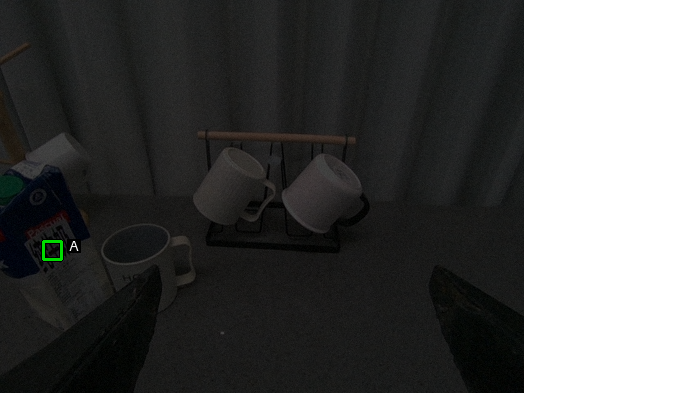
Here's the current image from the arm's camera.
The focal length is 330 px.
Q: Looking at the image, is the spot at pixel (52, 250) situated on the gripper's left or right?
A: left
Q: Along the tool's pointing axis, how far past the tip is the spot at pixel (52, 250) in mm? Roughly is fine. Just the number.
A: 178
